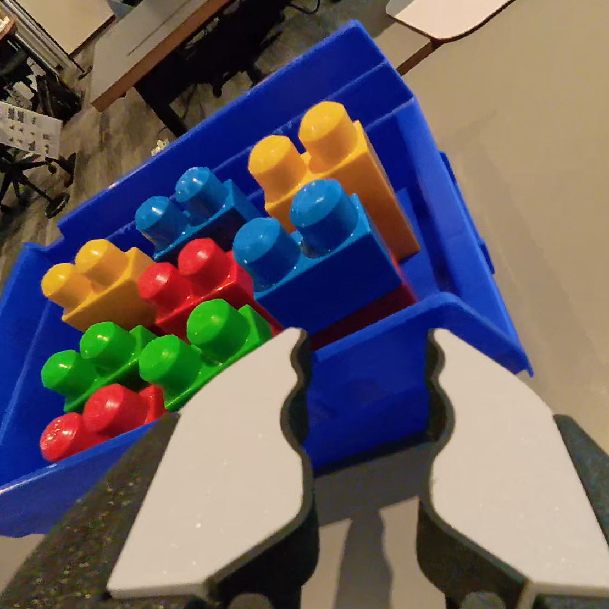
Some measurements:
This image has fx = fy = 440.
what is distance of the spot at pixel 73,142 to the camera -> 482.8 centimetres
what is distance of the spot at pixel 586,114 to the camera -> 27.2 centimetres
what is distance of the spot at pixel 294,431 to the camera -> 9.5 centimetres
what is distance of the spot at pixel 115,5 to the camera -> 365.9 centimetres
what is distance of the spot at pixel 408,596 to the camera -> 16.7 centimetres
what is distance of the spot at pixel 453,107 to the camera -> 35.4 centimetres
